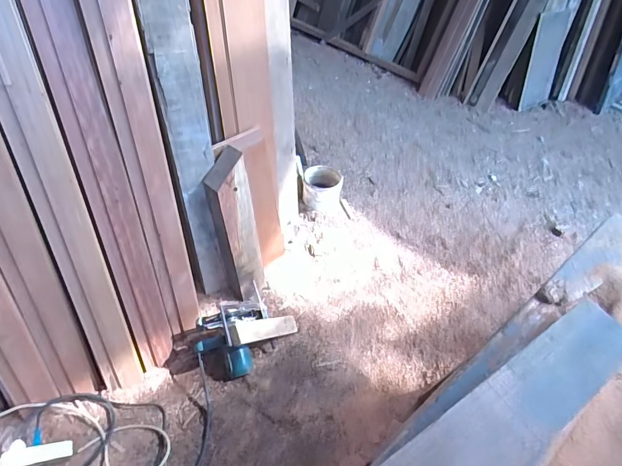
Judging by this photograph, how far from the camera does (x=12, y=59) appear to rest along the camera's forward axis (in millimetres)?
837

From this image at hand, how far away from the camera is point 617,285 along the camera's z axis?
2.765 ft

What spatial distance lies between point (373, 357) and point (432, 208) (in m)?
0.960

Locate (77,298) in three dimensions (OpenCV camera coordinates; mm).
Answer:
(-655, 185, 1133)

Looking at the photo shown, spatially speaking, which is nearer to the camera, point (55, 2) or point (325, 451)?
point (55, 2)

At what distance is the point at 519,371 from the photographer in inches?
25.80

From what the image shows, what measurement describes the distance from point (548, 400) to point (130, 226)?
39.83 inches

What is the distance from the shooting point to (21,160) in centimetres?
93.4

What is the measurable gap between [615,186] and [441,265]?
4.389ft

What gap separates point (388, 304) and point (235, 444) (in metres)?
0.765

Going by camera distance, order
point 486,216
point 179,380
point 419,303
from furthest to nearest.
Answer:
1. point 486,216
2. point 419,303
3. point 179,380

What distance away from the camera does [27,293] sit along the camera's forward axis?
108.6 centimetres

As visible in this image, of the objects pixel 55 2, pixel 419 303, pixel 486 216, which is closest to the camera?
pixel 55 2

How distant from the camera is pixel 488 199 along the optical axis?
2.145m

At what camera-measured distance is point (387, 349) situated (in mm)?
1472

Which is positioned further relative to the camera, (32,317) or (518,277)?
(518,277)

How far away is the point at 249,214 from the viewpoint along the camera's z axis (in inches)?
54.10

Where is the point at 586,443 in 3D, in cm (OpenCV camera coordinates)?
(50.8, 38.7, 74.2)

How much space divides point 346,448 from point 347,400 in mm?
141

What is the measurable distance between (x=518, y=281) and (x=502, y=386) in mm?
1161

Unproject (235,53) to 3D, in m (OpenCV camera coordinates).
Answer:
(-0.252, -0.602, 1.355)

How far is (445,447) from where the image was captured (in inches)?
22.26
